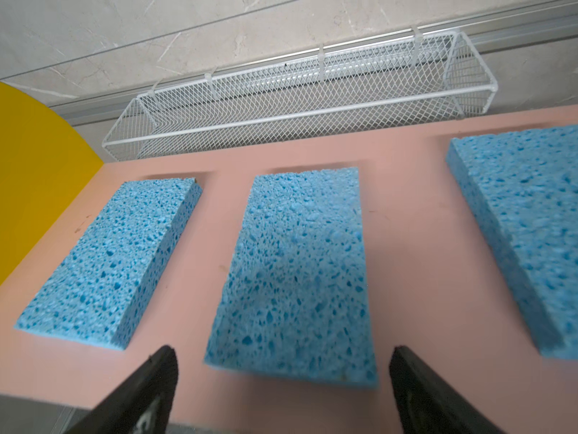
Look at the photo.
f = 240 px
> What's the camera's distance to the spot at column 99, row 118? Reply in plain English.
The range from the camera to the spot at column 99, row 118 is 39.7 centimetres.
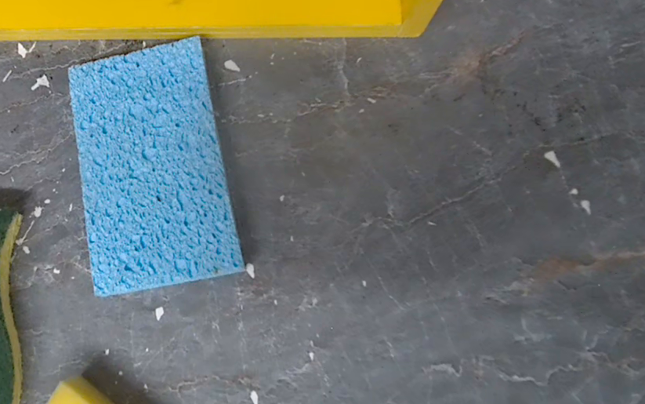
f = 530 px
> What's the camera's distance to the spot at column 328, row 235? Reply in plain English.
The range from the camera to the spot at column 328, row 235 is 27.9 centimetres.
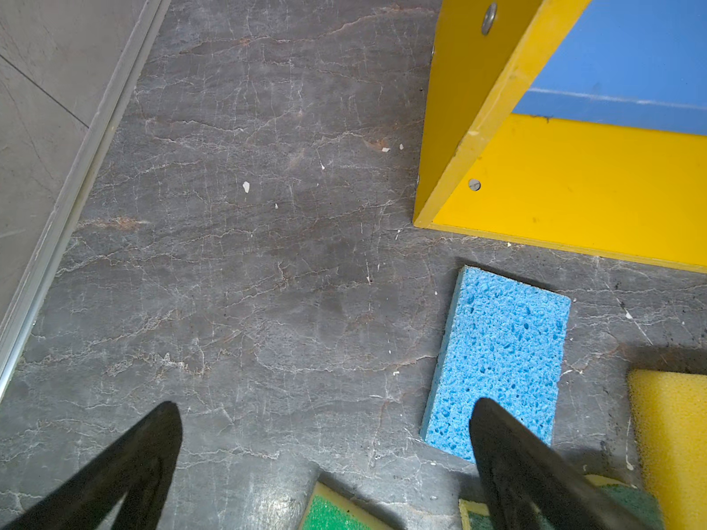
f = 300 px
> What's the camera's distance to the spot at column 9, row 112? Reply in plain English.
The range from the camera to the spot at column 9, row 112 is 24.8 centimetres.
